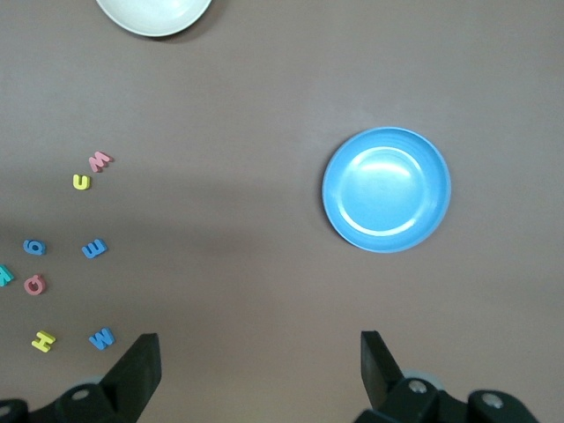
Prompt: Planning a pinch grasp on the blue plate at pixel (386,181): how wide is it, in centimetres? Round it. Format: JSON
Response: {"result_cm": 20}

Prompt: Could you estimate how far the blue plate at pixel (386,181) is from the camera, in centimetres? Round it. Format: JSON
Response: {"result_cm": 55}

